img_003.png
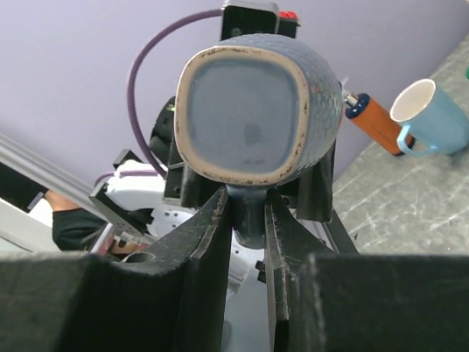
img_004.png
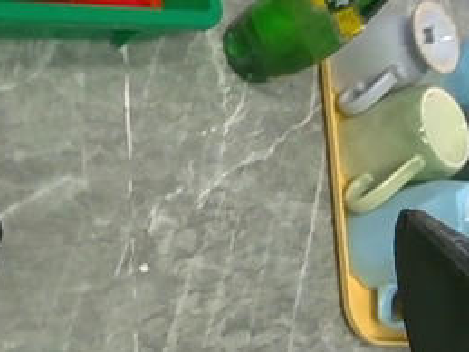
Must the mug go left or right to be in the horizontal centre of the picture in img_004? left
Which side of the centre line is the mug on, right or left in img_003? right
